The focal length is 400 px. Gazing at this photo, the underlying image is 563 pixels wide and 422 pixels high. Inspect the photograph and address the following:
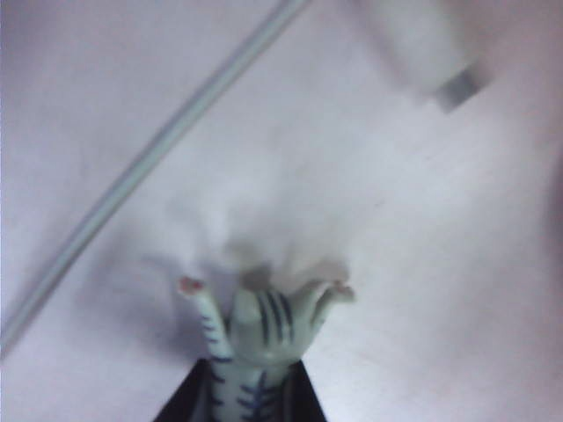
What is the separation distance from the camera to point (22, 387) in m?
0.10

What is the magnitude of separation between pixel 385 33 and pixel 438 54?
0.039ft

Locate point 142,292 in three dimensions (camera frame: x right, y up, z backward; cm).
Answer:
(-3.7, -2.0, -10.0)

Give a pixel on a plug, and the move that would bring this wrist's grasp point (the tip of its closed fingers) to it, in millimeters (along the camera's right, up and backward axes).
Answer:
(440, 62), offset (41, 69, 12)

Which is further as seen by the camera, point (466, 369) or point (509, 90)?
point (466, 369)

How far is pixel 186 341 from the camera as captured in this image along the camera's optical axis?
0.10 meters

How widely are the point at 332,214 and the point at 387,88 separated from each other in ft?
0.11

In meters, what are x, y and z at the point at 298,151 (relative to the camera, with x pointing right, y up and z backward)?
(0.002, 0.014, -0.095)

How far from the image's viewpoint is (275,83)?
0.295 ft

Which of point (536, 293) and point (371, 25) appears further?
point (536, 293)

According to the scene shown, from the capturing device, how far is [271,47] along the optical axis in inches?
3.46

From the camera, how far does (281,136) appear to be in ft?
0.31

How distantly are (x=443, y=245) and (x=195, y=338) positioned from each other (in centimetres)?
7.0

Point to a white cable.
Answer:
(149, 157)

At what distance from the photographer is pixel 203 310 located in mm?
92

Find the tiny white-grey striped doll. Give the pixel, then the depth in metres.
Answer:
[260, 325], 0.090 metres

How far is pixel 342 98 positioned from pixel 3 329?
3.93 inches

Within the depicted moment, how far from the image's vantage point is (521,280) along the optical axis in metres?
0.11

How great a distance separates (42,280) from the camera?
3.79 inches
